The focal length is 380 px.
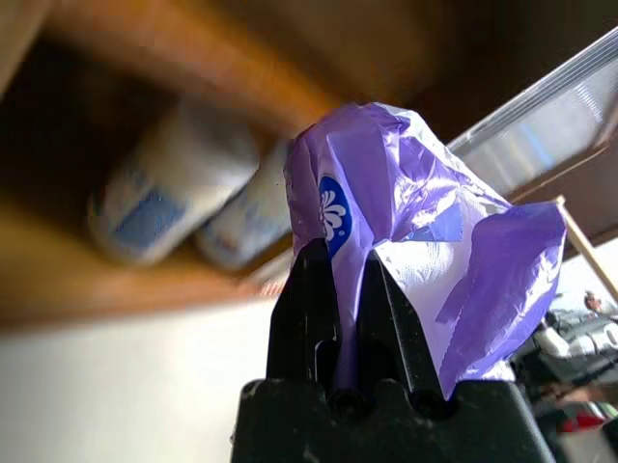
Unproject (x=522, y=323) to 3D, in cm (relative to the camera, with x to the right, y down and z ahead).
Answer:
(6.9, 2.9, 12.2)

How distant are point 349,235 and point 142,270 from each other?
0.556 feet

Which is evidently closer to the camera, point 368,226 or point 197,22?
point 368,226

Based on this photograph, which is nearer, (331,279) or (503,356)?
(331,279)

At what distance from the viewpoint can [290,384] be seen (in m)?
0.061

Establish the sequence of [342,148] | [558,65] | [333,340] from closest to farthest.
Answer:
[333,340], [342,148], [558,65]

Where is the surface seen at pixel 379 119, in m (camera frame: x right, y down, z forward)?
(0.021, -0.033, 0.111)

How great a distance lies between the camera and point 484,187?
0.144 meters

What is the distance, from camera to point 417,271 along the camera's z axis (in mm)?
120

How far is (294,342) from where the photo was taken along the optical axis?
0.228 ft

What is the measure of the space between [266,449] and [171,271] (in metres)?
0.194

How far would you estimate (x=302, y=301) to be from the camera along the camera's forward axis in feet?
0.251

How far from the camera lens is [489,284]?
0.129 meters

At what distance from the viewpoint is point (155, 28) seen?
0.127 metres

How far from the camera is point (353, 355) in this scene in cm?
7.3

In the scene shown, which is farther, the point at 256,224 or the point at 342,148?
the point at 256,224

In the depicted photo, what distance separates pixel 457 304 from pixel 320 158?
6.9 cm

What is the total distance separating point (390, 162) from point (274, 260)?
17.5 cm

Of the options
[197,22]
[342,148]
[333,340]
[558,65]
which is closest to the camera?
[333,340]

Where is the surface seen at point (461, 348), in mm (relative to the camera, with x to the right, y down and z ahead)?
(47, 36, 117)

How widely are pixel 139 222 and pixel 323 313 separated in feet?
0.523

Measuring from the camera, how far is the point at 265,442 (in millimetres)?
54

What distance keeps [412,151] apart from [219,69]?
8.4 centimetres
